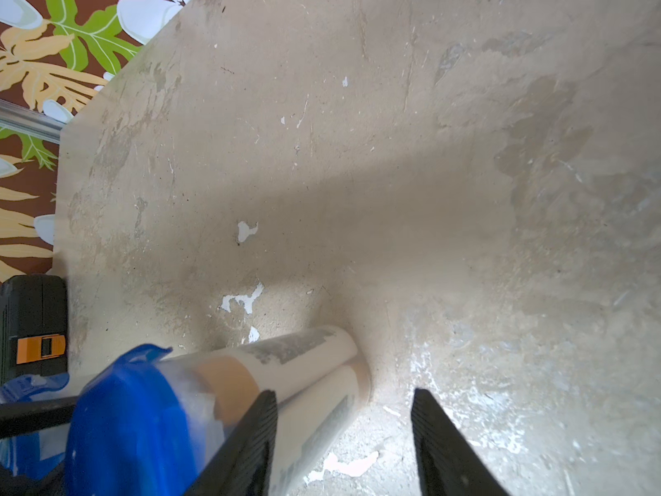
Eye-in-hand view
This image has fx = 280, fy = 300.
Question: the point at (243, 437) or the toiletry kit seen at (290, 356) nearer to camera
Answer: The point at (243, 437).

